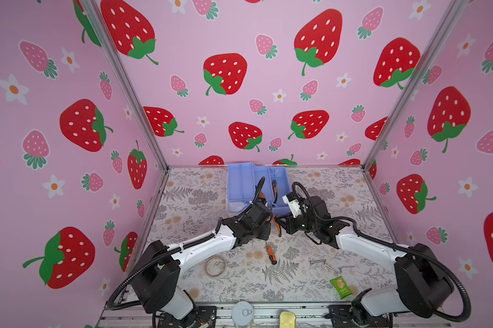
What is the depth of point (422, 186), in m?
0.864
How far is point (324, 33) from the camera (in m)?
0.782
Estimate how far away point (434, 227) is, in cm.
79.7
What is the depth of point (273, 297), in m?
0.805
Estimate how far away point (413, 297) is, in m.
0.445
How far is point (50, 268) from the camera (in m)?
0.579
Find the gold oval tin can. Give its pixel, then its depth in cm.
(287, 322), 71.0 cm
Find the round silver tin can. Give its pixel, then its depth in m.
(242, 313), 0.713 m
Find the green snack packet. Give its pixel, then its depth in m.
(343, 290), 0.806 m
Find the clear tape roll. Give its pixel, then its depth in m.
(215, 266), 0.878 m
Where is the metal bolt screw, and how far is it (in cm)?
(318, 261), 89.0 cm
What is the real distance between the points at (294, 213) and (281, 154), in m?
0.519
